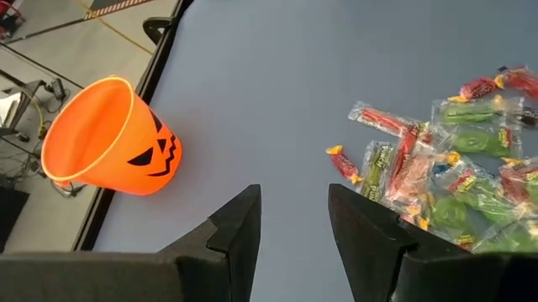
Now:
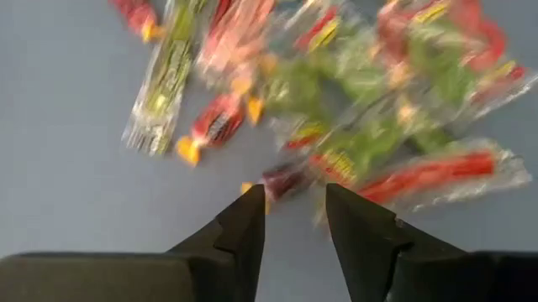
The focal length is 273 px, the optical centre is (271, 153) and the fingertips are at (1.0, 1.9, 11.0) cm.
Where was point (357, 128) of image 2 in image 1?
[499, 241]
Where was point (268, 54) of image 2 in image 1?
[430, 194]
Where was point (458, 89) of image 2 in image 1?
out of view
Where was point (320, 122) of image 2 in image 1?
[471, 235]
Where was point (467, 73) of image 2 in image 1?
out of view
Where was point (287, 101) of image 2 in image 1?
[446, 221]
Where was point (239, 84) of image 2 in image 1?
[412, 210]
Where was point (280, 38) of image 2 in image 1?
[437, 185]
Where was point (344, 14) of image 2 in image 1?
[477, 174]
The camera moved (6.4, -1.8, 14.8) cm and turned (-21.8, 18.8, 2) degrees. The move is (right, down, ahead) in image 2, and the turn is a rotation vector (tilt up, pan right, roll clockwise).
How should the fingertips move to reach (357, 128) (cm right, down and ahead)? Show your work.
Same point in image 1: (499, 241)
Lens distortion: small, but there's too little parallax to triangulate reliably
Estimated depth: about 14.3 cm
Right of the camera = (x - centre x) * depth / focal length = (357 - 271) * 14.3 / 273 = 4.5 cm
Down from the camera = (y - centre y) * depth / focal length = (128 - 153) * 14.3 / 273 = -1.3 cm
From the fingertips = (right, down, depth) - fingertips = (4.5, -1.3, 14.3) - (1.0, 1.9, 11.0) = (3.5, -3.2, 3.3) cm
Between the fingers? no
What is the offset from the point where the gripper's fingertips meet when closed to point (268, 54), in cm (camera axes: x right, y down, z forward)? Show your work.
Same point in image 1: (430, 194)
Lens distortion: small
Corrected for the turn = (430, 194) rotated by (21.8, -18.8, -2) degrees = (327, 86)
Parallax in x = 327 - 268 = 59 px
Pixels from centre = 327 - 271 = 56 px
Depth = (focal length * move right - pixels from centre * move ahead) / parallax = (273 * 6.4 - 56 * 14.8) / 59 = (1747.2 - 828.8) / 59 = 918.4 / 59 = 15.6 cm
Right of the camera = (x - centre x) * depth / focal length = (268 - 271) * 15.6 / 273 = -0.2 cm
Down from the camera = (y - centre y) * depth / focal length = (54 - 153) * 15.6 / 273 = -5.7 cm
From the fingertips = (right, down, depth) - fingertips = (-0.2, -5.7, 15.6) - (1.0, 1.9, 11.0) = (-1.2, -7.6, 4.6) cm
Between the fingers? no
